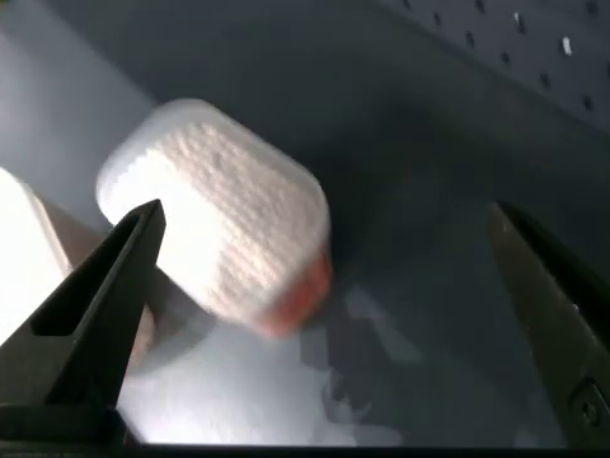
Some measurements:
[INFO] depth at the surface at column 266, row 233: 0.152 metres.
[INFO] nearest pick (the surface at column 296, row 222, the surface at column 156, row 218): The surface at column 156, row 218.
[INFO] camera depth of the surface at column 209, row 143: 0.168 metres.
